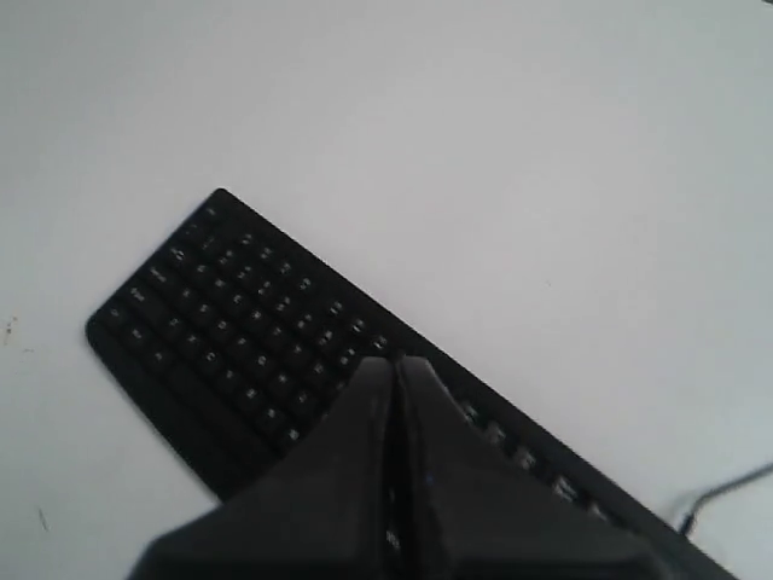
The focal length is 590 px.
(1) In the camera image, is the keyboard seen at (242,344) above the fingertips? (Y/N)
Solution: Y
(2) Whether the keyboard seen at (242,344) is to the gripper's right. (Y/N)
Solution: N
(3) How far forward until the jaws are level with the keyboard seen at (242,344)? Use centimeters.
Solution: 24.3
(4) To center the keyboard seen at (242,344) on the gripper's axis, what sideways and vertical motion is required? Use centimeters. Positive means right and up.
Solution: -9.1, -10.8
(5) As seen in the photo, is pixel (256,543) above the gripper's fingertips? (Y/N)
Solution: N
